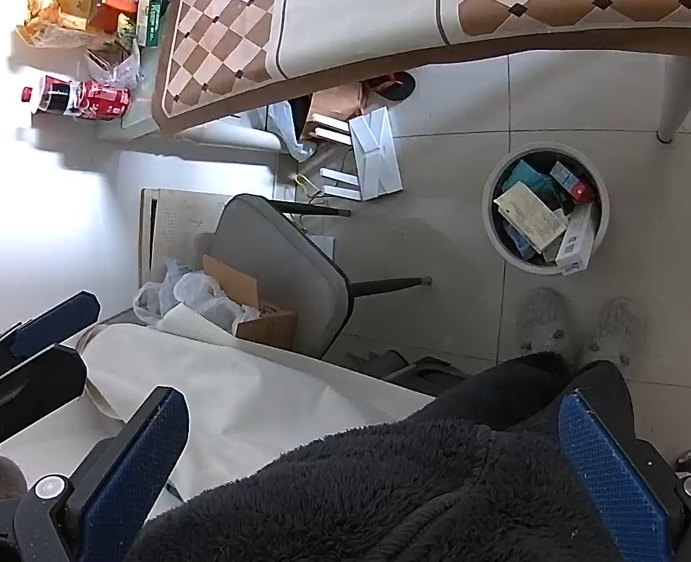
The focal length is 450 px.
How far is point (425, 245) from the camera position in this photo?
1251 mm

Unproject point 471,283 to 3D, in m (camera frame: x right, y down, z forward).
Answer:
(0.340, 0.009, 1.176)

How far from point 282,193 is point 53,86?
0.858m

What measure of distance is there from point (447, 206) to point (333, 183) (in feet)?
1.104

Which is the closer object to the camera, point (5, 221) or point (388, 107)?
point (5, 221)

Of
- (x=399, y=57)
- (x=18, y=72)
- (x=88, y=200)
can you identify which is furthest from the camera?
(x=88, y=200)

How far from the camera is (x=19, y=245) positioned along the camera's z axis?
869 mm

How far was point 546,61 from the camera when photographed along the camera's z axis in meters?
0.985

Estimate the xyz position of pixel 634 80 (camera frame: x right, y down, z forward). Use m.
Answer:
(0.714, -0.490, 0.852)

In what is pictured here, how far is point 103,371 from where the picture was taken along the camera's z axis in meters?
0.828

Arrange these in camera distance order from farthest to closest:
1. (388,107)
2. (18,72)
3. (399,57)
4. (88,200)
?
(388,107) > (88,200) > (18,72) > (399,57)

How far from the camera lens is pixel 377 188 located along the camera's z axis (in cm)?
130.3

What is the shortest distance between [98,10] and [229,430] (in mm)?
929

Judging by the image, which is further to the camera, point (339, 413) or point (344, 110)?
point (344, 110)

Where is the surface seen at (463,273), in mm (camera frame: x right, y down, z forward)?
(320, -19, 1187)

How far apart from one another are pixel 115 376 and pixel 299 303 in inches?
16.88

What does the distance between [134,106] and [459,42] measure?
2.394 feet

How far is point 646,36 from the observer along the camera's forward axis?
0.311 metres

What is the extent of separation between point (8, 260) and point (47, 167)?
9.66 inches

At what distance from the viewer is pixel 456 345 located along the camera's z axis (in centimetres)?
121.4

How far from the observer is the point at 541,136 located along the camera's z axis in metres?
1.022

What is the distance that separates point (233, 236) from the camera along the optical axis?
1.075 meters
